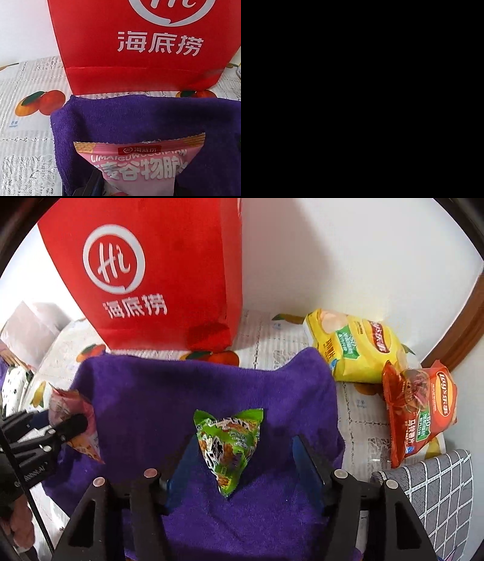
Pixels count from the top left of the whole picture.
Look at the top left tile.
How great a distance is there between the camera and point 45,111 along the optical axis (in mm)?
217

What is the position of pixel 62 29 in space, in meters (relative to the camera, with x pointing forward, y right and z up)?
(0.153, -0.059, 0.073)

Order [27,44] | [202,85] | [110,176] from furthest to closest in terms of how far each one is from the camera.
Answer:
[27,44] > [202,85] > [110,176]

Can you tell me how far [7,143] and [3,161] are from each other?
1.01 inches

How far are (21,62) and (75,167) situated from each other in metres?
0.27

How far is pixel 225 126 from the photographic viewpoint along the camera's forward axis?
19.3 cm

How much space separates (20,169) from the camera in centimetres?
15.9

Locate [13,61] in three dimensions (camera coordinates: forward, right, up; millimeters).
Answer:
(295, -224, 89)

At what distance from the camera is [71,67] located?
0.20 meters

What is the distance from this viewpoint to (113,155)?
8.8 cm

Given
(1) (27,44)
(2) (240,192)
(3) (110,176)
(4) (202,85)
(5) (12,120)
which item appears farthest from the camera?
(1) (27,44)

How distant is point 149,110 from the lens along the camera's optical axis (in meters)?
0.18

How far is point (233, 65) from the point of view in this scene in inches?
12.67

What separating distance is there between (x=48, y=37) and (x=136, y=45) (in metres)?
0.19

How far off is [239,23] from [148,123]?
166 mm

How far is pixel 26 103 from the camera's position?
0.23 m

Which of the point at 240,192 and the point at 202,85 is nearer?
the point at 240,192

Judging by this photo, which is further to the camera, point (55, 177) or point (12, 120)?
point (12, 120)

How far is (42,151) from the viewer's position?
6.92 inches

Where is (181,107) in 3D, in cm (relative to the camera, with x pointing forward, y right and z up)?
(18.6, 7.2, -1.0)

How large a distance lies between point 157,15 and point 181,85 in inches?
4.88

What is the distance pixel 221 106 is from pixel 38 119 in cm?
24.6

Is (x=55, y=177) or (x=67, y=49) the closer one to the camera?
(x=55, y=177)
